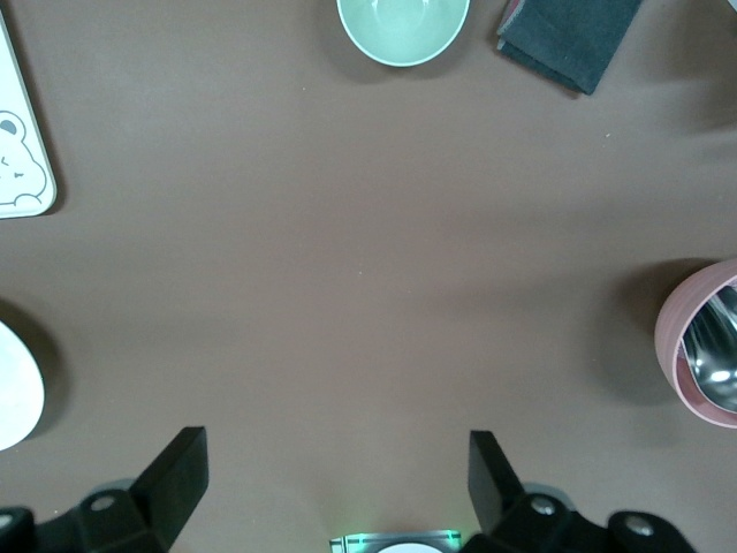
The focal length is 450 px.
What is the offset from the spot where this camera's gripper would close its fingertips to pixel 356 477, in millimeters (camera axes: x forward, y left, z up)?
(465, 10, -222)

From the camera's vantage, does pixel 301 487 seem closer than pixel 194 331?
No

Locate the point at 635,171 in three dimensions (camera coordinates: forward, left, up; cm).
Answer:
(49.7, -29.6, 12.1)

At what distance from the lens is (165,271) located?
0.533 metres

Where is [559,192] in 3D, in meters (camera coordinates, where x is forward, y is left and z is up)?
(0.504, -0.213, 0.097)

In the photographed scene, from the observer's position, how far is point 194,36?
0.454 metres

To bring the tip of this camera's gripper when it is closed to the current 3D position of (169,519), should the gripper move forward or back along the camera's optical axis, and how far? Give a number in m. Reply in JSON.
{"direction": "back", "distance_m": 0.042}

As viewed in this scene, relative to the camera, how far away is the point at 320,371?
576mm

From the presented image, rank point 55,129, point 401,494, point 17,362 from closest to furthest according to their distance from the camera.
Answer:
point 55,129
point 17,362
point 401,494

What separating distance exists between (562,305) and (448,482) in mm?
298

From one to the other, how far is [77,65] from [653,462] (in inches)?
34.21

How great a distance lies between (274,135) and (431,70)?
7.09 inches

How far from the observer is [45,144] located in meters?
0.486

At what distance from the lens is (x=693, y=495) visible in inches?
25.17

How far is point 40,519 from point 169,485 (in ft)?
2.448

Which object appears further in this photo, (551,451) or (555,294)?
(551,451)

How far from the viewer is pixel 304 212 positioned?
1.676 feet

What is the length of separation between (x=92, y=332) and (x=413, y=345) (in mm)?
406

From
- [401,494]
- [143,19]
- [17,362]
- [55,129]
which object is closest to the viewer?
[143,19]

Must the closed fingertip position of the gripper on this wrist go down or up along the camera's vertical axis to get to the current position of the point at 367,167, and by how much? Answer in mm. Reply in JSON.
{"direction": "up", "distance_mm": 183}

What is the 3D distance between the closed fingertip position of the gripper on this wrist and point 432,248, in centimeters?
38.2

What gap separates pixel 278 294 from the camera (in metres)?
0.542

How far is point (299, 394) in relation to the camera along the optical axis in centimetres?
58.6

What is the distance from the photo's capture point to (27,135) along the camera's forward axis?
1.573 ft

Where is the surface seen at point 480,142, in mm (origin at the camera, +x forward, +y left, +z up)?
(487, -120, 149)

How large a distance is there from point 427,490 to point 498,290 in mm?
312
